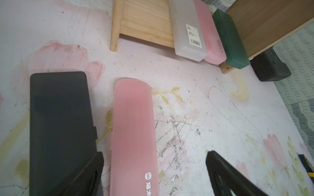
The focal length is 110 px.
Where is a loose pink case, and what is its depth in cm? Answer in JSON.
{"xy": [134, 127], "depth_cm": 19.3}
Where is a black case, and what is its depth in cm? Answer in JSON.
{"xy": [59, 118], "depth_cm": 15.0}
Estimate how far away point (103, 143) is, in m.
0.181
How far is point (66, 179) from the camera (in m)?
0.065
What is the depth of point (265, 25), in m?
0.302
